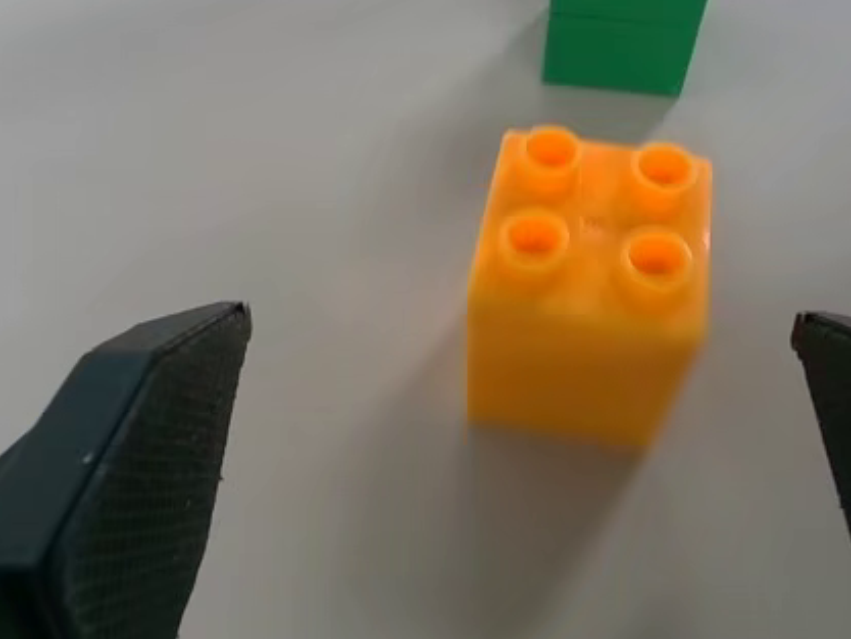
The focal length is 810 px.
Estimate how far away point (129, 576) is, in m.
0.07
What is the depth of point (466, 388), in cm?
13.8
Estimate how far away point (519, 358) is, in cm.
11.6
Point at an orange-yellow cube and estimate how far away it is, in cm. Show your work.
Location: (586, 297)
Endpoints: (471, 272), (706, 306)
Apparent span = √((706 - 471)² + (306 - 272)²) = 237 px
Physical span ≈ 3.1 cm
Depth = focal length × physical span / apparent span = 810 × 3.1 / 237 = 10.6 cm
